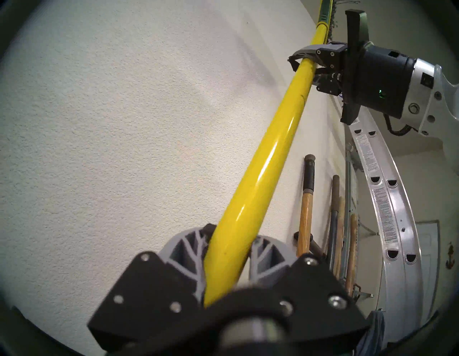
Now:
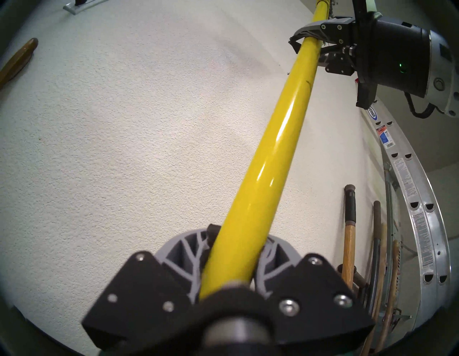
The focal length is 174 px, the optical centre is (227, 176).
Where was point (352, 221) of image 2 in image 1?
[309, 189]
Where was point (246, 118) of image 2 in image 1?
[203, 65]
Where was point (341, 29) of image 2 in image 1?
moved
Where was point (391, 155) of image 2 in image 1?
[354, 131]
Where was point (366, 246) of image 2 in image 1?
[323, 218]
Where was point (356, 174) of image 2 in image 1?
[318, 147]
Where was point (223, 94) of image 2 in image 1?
[178, 36]
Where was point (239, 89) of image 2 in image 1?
[198, 35]
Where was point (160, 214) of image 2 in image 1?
[84, 159]
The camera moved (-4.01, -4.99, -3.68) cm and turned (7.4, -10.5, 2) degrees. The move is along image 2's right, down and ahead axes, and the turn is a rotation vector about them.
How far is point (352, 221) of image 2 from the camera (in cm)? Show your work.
Match in image 1: (309, 189)
Lens distortion: too large to triangulate
Depth by eye ≈ 54.4 cm
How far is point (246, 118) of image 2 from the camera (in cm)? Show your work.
Match in image 1: (203, 65)
Lens distortion: too large to triangulate
Depth by eye ≈ 44.3 cm
